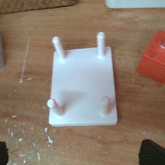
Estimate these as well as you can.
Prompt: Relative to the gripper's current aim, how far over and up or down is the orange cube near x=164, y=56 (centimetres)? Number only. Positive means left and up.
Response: [-14, 0]

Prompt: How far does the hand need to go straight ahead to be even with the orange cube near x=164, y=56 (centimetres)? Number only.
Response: 19

